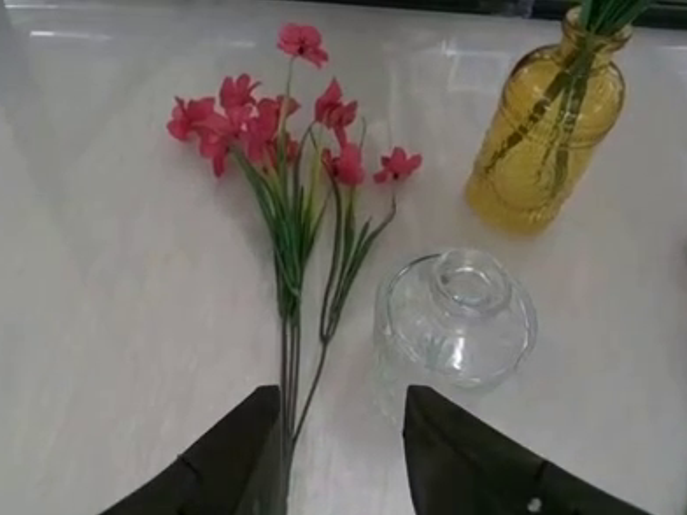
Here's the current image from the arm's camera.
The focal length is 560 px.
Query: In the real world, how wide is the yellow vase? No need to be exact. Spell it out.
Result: Fifty-eight millimetres.
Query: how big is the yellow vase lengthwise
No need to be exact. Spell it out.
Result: One hundred eighteen millimetres.
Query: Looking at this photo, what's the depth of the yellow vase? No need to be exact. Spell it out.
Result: Two hundred ninety millimetres.
